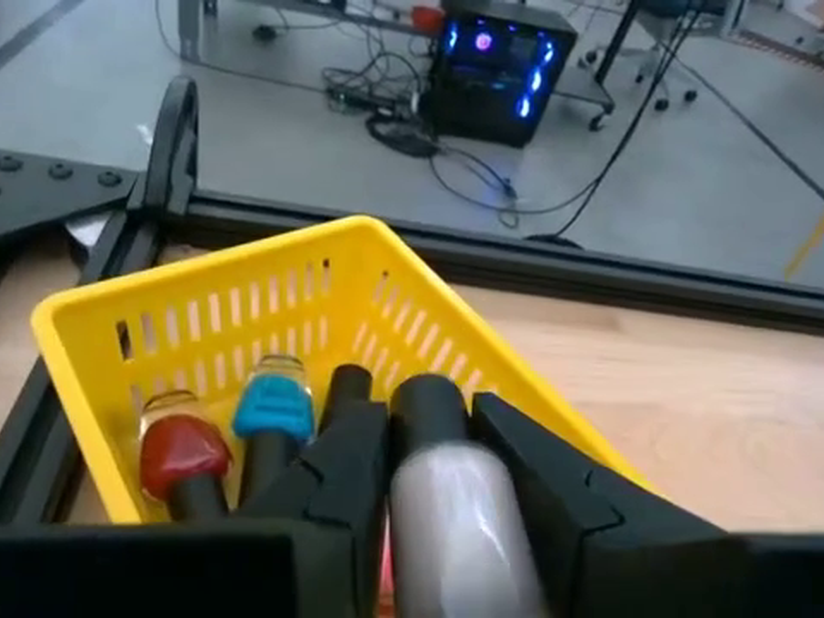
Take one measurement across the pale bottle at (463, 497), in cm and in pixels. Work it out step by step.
Real span ≈ 1.7 cm
Edges: (389, 503), (516, 493)
Span in the image = √((516 - 389)² + (503 - 493)²) = 127 px
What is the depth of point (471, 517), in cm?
6.6
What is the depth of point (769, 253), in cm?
222.5
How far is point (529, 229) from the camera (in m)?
1.967
